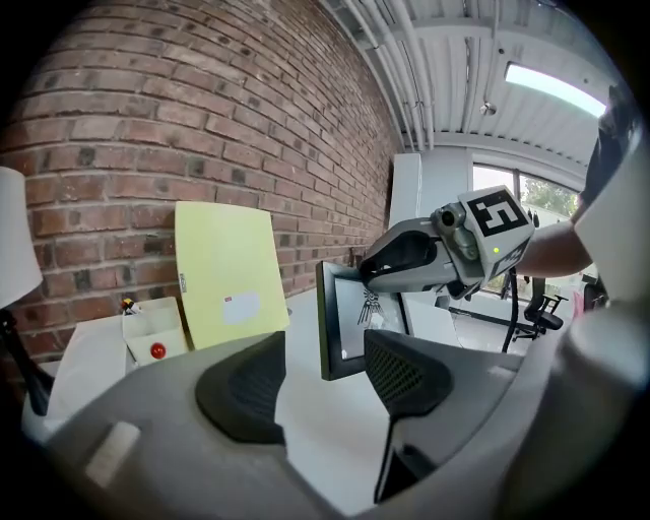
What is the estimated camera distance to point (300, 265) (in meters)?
0.613

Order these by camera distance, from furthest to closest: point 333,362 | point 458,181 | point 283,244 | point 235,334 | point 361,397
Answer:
point 458,181
point 283,244
point 235,334
point 361,397
point 333,362

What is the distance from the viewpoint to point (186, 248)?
230mm

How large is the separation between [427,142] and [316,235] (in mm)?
2707

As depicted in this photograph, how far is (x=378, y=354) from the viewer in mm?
76

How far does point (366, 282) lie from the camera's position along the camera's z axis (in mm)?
178

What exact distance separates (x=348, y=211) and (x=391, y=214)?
780mm

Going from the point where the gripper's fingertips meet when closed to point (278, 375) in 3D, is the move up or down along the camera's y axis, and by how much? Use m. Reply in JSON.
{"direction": "down", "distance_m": 0.018}

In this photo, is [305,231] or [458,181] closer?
[305,231]

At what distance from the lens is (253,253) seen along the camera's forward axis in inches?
13.63

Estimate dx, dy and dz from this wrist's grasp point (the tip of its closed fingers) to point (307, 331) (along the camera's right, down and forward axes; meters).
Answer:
(-0.054, 0.147, 0.286)

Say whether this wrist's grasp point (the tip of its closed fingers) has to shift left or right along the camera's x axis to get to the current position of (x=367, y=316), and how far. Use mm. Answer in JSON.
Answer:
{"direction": "right", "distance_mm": 40}

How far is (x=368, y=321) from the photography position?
15.8cm

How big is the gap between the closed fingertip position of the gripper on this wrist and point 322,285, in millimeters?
46

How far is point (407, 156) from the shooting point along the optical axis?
4.200 ft

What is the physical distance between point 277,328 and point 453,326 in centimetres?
60.4

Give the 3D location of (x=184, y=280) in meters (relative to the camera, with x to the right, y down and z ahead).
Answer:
(-0.251, 0.040, 0.219)

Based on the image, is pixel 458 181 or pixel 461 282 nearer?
pixel 461 282

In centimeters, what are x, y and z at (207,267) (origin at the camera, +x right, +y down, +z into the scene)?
(-22.5, 1.8, 25.7)

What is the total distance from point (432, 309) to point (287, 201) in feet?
2.431

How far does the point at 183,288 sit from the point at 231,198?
24.5 cm

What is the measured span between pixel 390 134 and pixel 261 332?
6.663 ft

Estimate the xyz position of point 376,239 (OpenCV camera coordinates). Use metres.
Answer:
(0.490, -0.182, 1.389)

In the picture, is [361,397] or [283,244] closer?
[361,397]

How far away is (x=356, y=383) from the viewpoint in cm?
24.3

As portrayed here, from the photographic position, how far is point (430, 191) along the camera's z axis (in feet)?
6.798

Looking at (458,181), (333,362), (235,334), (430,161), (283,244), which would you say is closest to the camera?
(333,362)
